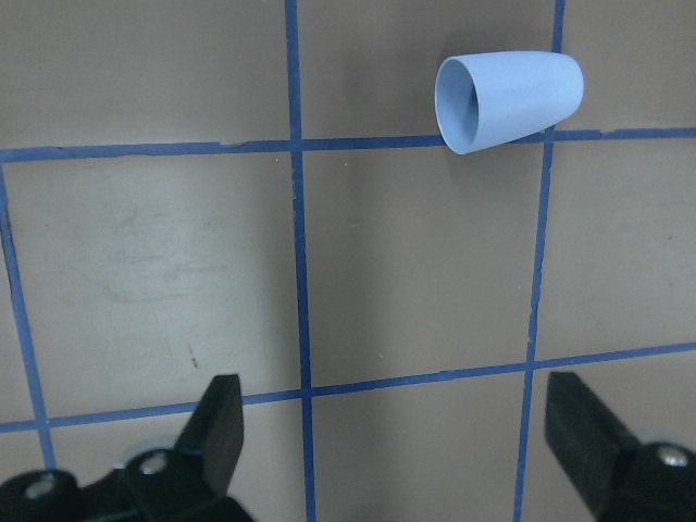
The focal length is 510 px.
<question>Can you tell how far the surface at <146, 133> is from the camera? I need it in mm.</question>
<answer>415</answer>
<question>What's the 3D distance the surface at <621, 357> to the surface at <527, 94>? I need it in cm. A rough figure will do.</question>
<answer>33</answer>
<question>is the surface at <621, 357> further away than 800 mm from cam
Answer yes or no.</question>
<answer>no</answer>
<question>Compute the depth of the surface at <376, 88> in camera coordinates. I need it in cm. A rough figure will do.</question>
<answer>44</answer>
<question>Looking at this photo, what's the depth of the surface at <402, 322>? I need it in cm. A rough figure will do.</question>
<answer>50</answer>
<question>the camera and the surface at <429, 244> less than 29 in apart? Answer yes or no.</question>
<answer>yes</answer>
